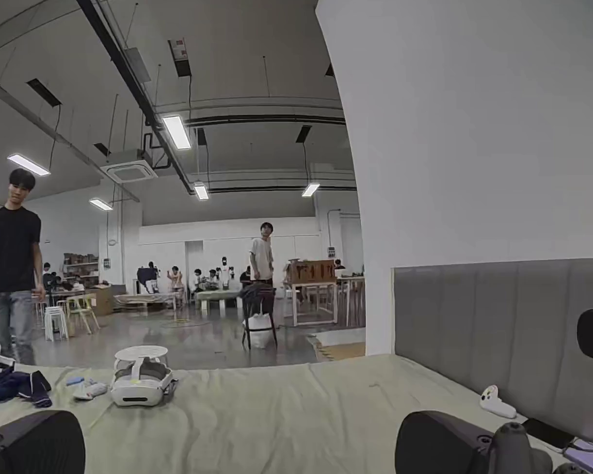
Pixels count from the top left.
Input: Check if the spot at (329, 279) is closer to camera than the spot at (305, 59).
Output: yes
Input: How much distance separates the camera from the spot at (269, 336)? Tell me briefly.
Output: Depth: 3.08 m.
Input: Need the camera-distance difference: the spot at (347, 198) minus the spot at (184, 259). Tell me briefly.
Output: By about 1.64 m.
